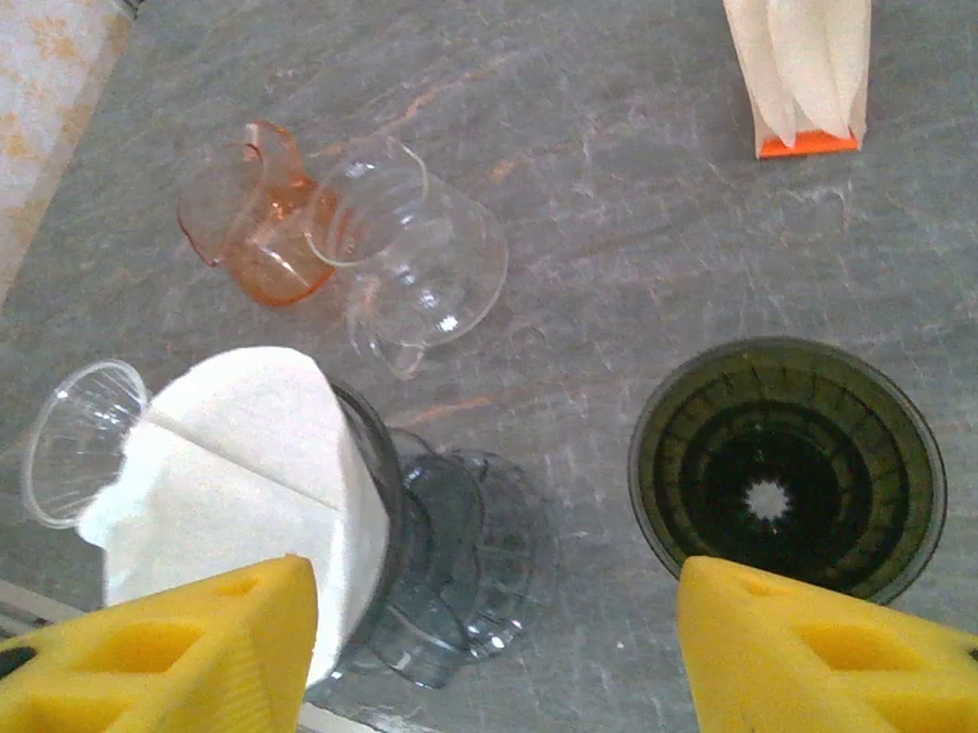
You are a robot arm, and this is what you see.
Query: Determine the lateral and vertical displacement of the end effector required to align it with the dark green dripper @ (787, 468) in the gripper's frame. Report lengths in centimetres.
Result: Shift 13.7 cm right and 9.5 cm down.
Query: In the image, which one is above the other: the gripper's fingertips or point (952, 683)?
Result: In the image, the gripper's fingertips are above point (952, 683).
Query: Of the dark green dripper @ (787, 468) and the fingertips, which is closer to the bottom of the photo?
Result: The fingertips are closer to the bottom edge than the dark green dripper @ (787, 468).
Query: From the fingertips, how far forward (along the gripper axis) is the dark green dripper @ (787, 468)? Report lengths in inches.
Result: Roughly 6.3 in.
